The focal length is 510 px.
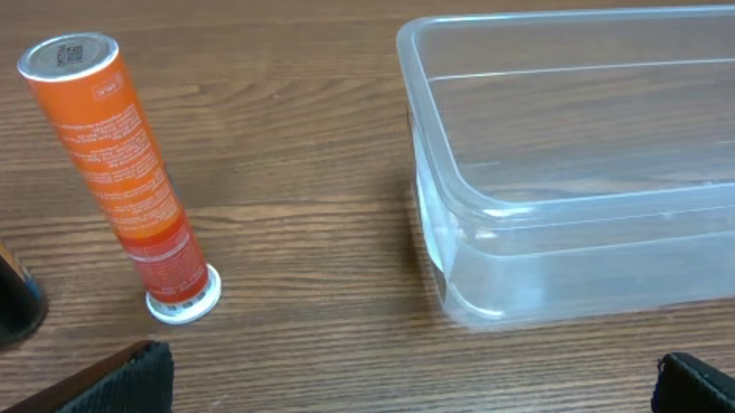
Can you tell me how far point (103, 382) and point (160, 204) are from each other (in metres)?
0.126

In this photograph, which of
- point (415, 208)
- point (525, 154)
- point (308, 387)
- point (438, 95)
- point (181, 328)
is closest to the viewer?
point (308, 387)

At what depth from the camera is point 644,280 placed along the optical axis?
0.223 metres

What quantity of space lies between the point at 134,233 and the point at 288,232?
95mm

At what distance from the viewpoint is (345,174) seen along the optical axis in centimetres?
31.4

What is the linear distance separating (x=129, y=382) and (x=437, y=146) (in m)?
0.129

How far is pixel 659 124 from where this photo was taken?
0.307m

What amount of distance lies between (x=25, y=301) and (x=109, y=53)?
5.59 inches

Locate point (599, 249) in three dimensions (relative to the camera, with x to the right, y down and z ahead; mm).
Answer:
(94, 17, 197)

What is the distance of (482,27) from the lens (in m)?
0.243

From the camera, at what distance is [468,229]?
181 millimetres

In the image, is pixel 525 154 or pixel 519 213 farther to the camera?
pixel 525 154

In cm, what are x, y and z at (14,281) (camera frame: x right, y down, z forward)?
(-15.3, 3.3, 23.4)

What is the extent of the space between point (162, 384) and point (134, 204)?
10.9 cm

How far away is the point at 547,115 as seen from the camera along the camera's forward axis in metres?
0.293

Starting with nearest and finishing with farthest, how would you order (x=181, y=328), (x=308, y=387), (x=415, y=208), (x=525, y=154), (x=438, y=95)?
(x=308, y=387)
(x=181, y=328)
(x=438, y=95)
(x=415, y=208)
(x=525, y=154)

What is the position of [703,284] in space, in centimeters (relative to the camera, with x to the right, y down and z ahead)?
(16.6, 3.9, 23.5)

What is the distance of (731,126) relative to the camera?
312mm

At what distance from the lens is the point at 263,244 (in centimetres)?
27.9

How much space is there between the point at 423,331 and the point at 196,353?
105mm

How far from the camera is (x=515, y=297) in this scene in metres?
0.222

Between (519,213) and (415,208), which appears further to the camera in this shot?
(415,208)
